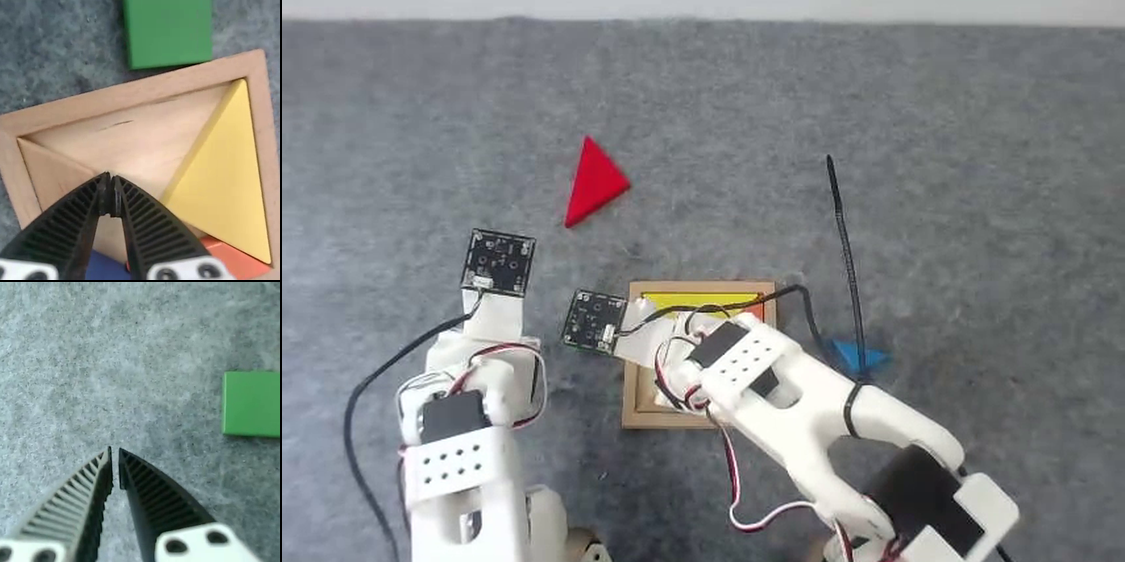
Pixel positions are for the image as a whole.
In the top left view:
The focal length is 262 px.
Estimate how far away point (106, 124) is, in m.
0.116
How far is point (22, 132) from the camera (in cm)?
10.8
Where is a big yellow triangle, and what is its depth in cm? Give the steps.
Position in the image: (223, 186)
Edges: (170, 183), (258, 170)
Apparent span = sqrt((258 - 170)^2 + (183 - 170)^2) = 89 px
Actual span: about 4.3 cm
Depth = focal length * actual span / apparent span = 262 * 4.3 / 89 = 12.7 cm
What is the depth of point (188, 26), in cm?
11.0
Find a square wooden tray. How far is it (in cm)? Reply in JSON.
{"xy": [118, 96], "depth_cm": 11.3}
